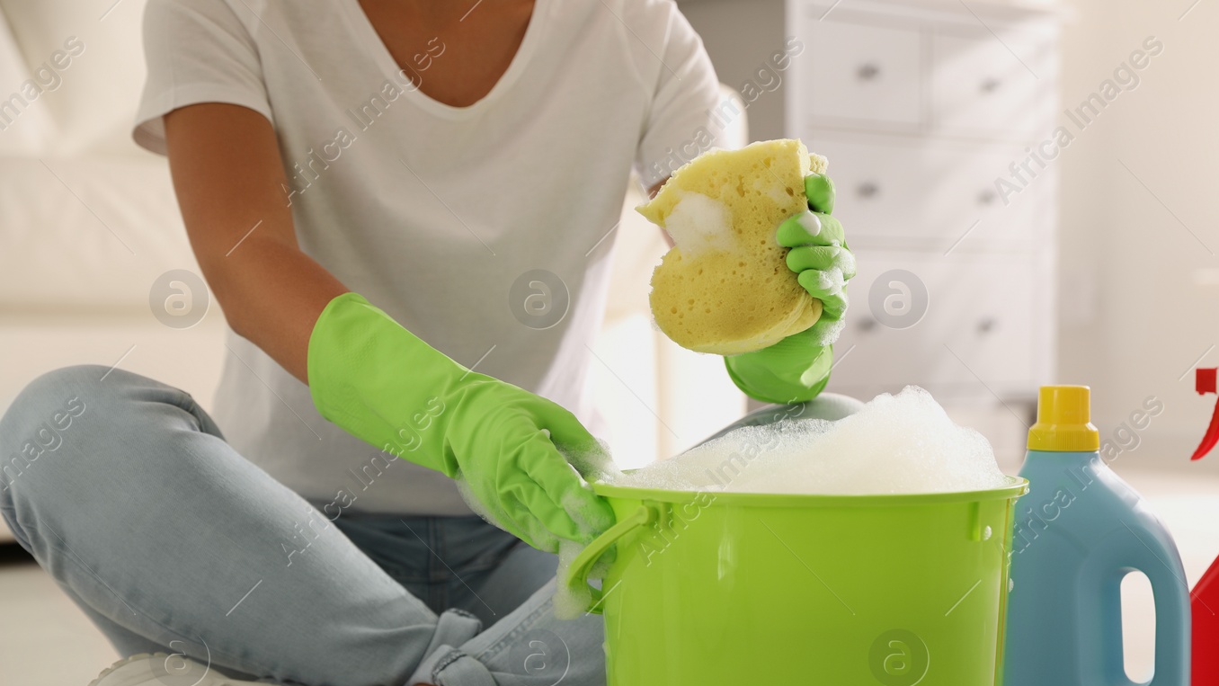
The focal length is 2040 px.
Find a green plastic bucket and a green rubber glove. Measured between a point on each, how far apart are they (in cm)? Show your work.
Green plastic bucket: at (805, 685), depth ≈ 122.8 cm
Green rubber glove: at (458, 423), depth ≈ 133.5 cm
Gap across the image ≈ 27.5 cm
Depth gap = 133.5 - 122.8 = 10.7 cm
Total distance = √(gap across the image² + depth gap²) = √(27.5² + 10.7²) = 29.5 cm
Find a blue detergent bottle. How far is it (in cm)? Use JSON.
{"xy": [1081, 636], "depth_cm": 142.1}
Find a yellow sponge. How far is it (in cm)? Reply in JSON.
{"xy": [731, 249], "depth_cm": 138.1}
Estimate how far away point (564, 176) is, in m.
1.729
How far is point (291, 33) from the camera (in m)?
1.624
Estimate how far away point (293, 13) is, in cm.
163.0
